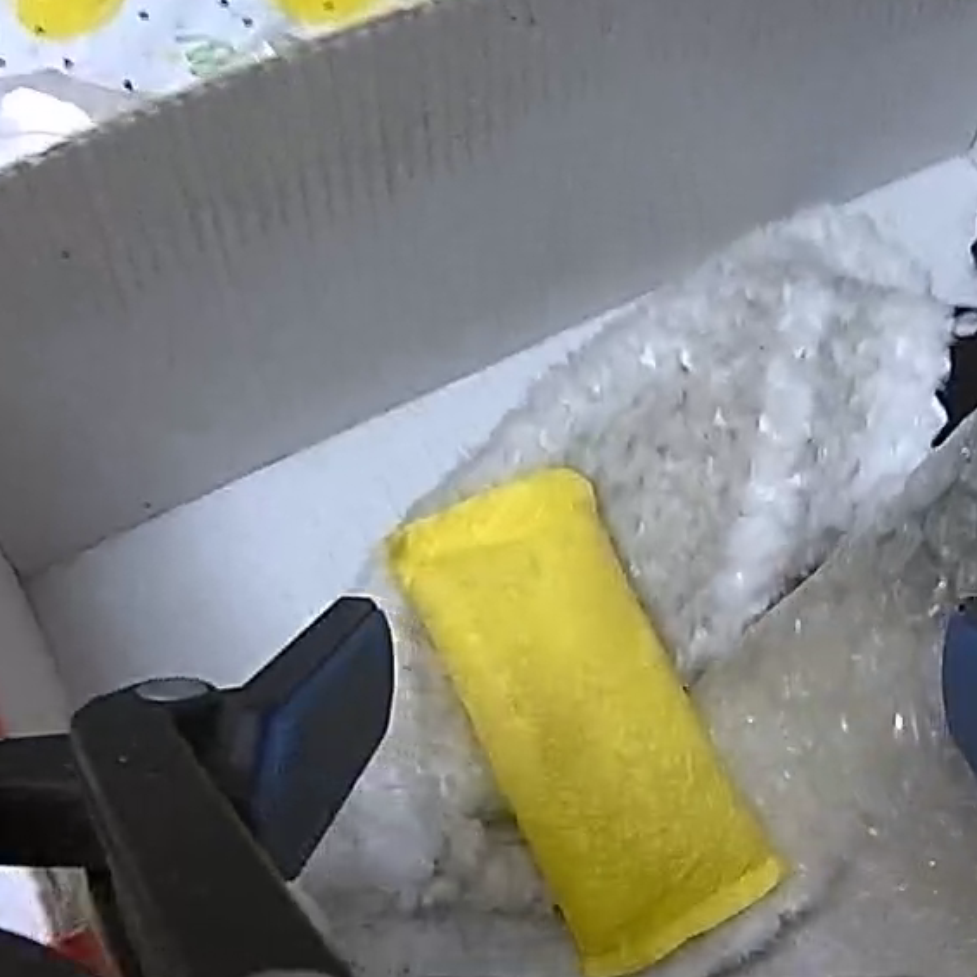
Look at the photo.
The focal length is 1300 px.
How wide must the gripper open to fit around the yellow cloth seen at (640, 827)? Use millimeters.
It measures about 36 mm.
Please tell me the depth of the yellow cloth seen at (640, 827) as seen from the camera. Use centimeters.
Close to 21.1 cm.
